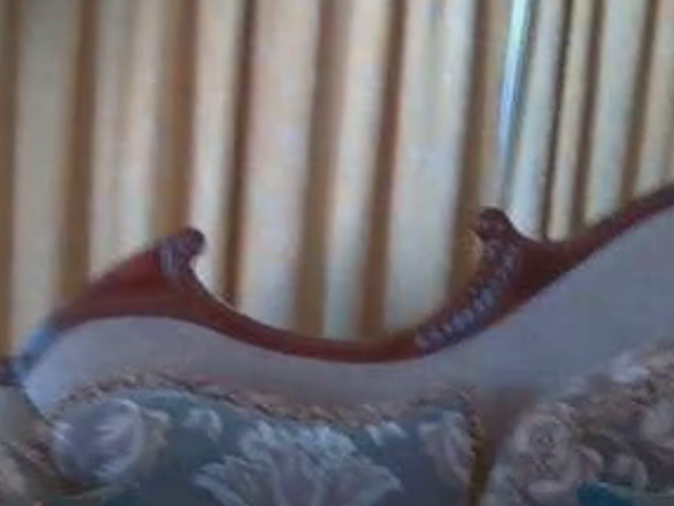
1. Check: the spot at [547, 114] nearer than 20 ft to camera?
Yep.
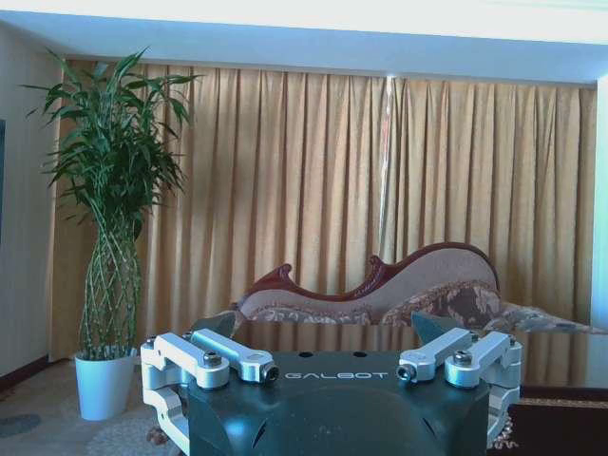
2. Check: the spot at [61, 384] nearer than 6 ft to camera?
Nope.
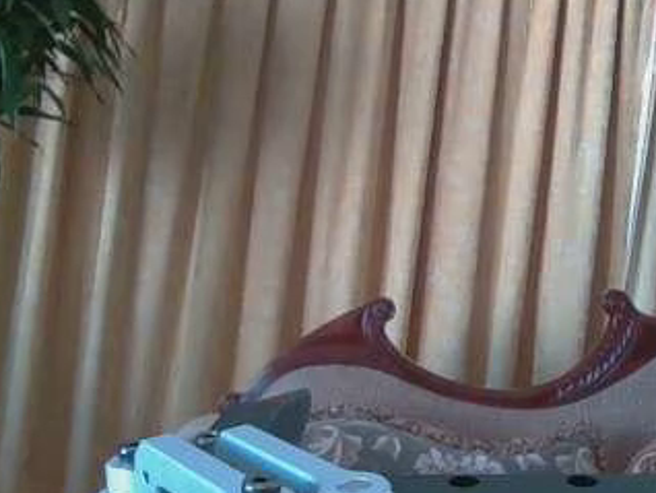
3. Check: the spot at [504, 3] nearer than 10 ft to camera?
Yep.
